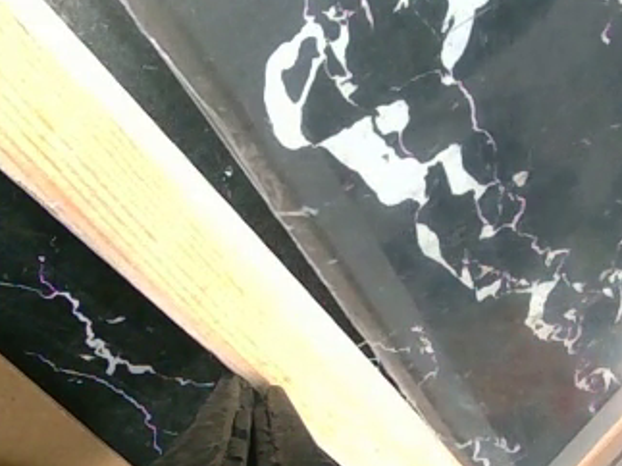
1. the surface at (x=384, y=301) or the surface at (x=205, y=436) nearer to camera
The surface at (x=205, y=436)
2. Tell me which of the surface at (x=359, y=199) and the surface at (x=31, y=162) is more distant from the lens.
The surface at (x=359, y=199)
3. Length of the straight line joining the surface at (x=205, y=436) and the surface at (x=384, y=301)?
3.2 in
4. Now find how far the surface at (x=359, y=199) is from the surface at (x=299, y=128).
0.9 in
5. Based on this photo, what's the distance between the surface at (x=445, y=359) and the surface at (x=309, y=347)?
2.6 in
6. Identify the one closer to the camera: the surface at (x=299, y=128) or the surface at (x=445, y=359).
The surface at (x=299, y=128)
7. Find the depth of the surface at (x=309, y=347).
5.9 in
